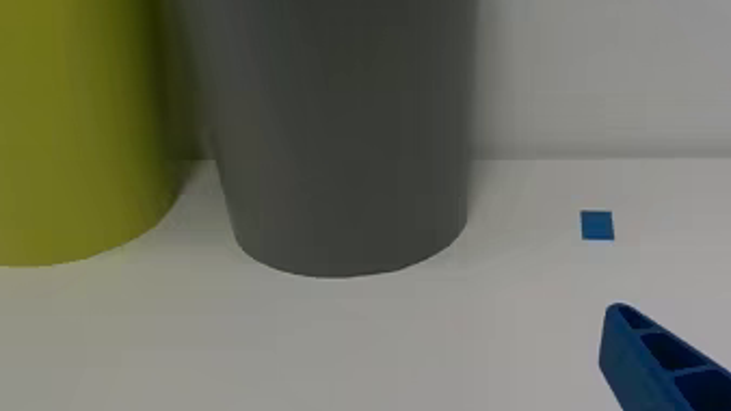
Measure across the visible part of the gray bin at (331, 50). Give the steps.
Actual size ≈ 15.9 cm
Opposite edges: (200, 89), (472, 48)
Apparent size = √((472 - 200)² + (89 - 48)²) = 275 px
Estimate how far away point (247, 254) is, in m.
0.542
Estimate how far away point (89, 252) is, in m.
0.561
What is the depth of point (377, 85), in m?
0.457
